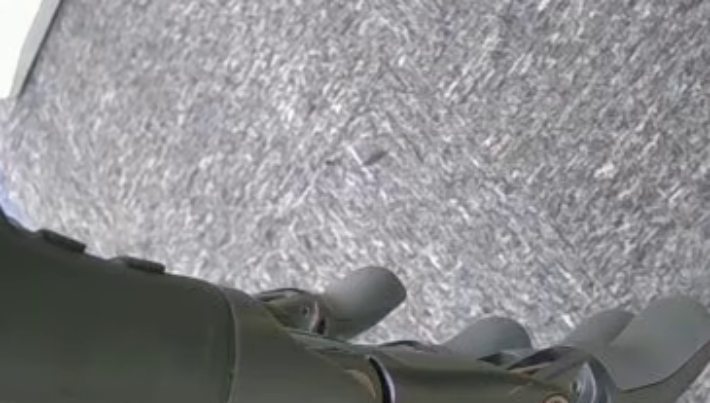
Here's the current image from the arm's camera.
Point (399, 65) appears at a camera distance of 769 mm.
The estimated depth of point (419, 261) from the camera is 782 mm.
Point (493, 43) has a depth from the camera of 698 mm.
